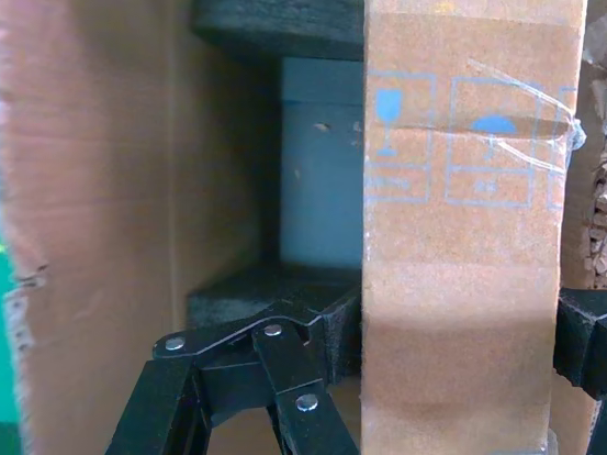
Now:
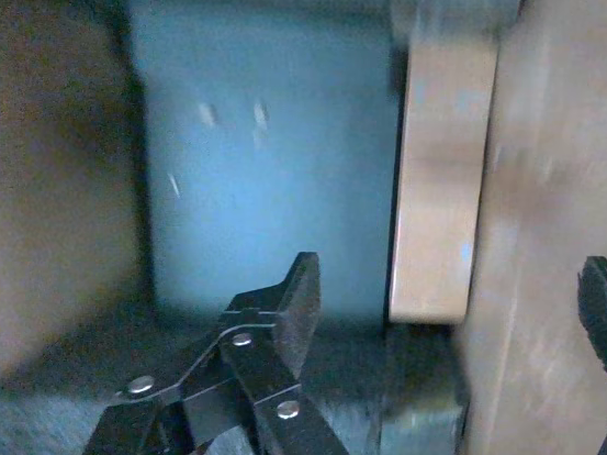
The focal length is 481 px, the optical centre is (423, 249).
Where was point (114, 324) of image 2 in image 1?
[252, 268]
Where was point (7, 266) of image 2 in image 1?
[209, 214]
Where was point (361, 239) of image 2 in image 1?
hidden
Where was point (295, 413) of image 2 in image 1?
on the gripper
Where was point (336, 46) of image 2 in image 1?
hidden
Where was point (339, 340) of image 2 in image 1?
hidden
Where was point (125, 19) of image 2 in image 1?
[280, 68]
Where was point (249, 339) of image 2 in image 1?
on the gripper
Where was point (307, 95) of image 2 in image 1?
hidden
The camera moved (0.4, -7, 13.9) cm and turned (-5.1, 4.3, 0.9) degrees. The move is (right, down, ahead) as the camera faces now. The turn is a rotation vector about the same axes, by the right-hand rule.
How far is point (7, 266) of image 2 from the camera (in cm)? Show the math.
In image 1: (209, 214)
Lens distortion: too large to triangulate
Estimated depth ≈ 24.2 cm
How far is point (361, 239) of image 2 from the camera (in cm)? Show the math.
In image 1: hidden, so can't triangulate
Estimated depth ≈ 32.9 cm
